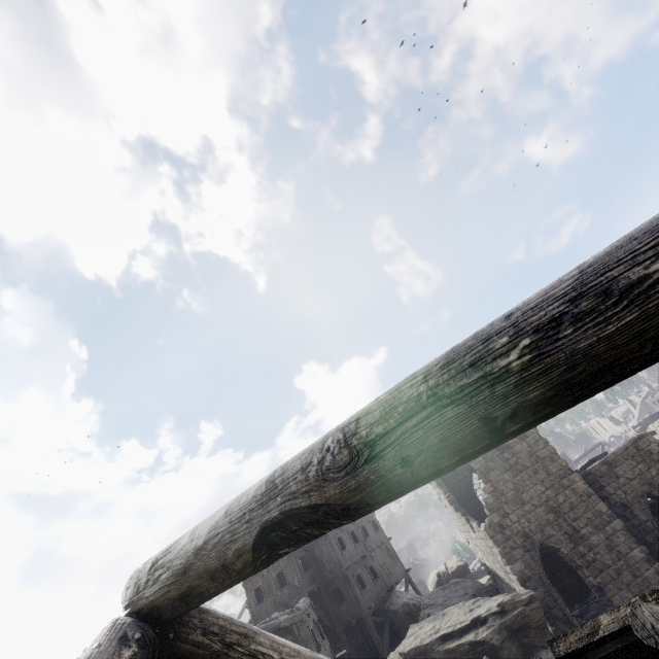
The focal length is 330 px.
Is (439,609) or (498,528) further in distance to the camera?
(439,609)

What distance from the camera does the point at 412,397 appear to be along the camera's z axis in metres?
1.48

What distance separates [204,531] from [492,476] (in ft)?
66.6

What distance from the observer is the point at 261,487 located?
1.89 metres

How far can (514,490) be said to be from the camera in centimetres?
1784

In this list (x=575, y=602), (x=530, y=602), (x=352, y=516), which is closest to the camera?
(x=352, y=516)

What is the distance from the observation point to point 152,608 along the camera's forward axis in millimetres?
2111

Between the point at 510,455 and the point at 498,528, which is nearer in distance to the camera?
the point at 498,528

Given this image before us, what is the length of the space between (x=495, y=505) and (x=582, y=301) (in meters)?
20.5

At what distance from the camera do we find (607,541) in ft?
53.1

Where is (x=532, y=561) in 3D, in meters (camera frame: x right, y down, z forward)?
(9.96, 11.37, 16.14)

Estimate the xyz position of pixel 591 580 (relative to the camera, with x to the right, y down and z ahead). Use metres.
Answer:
(12.30, 11.77, 15.47)

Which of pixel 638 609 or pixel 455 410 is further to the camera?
pixel 638 609

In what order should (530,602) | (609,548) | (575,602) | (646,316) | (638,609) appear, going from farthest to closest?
(575,602), (609,548), (530,602), (638,609), (646,316)

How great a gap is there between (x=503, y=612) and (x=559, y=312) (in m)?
19.3

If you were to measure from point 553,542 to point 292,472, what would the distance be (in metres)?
21.0

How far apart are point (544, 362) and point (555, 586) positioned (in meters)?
27.1

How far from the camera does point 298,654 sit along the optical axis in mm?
2875

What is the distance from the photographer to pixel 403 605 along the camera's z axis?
22422 mm

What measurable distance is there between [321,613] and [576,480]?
18.4 metres

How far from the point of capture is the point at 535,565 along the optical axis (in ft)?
52.6

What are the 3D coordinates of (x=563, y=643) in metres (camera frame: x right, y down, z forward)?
(2.02, 2.70, 2.84)

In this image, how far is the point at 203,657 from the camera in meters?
2.32
